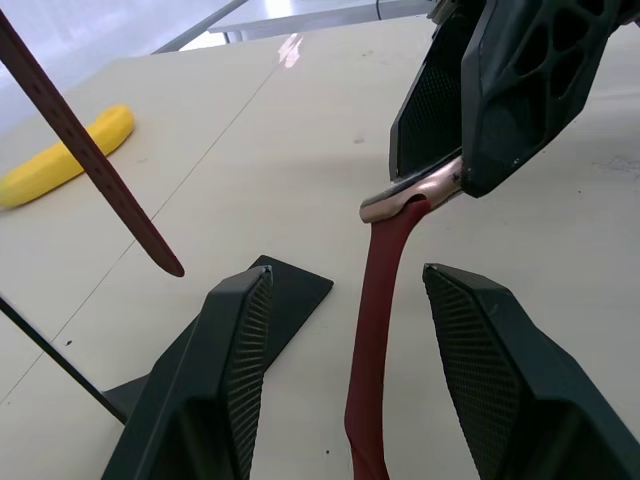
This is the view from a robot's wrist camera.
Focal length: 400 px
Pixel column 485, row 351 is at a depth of 6.8cm.
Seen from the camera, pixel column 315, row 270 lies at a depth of 25.1cm.
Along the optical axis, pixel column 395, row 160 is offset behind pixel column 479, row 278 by 4.5cm.
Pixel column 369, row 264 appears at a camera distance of 10.1cm.
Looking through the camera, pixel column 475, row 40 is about 8.2cm away.
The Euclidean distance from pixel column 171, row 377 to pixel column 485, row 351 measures 5.3cm.
